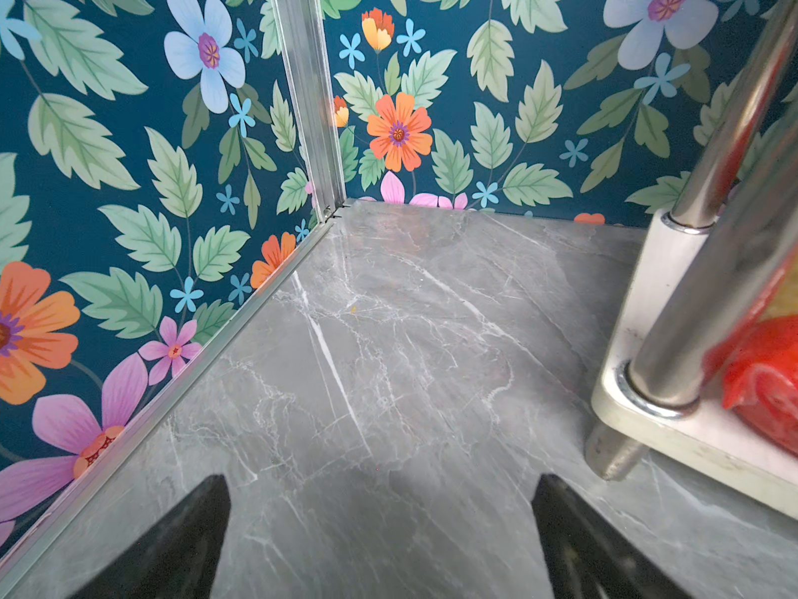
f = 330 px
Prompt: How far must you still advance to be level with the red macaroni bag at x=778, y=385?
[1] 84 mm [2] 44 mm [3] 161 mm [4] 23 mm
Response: [4]

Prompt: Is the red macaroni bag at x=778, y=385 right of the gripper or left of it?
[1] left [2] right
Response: [2]

